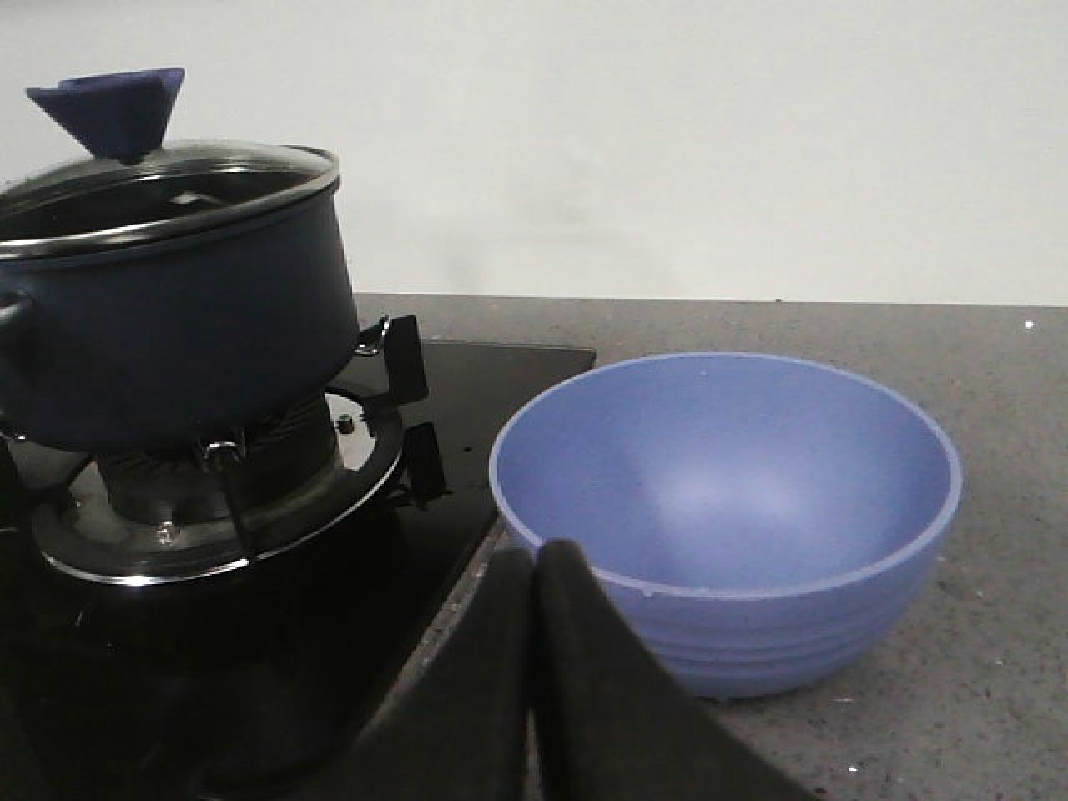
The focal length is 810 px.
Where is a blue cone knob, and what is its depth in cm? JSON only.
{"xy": [110, 110], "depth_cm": 32.8}
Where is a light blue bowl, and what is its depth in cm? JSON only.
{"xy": [728, 503], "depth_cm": 34.1}
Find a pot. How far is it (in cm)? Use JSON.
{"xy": [169, 317], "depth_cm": 30.8}
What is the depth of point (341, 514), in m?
0.37
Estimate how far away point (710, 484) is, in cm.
34.7
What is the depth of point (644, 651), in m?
0.08
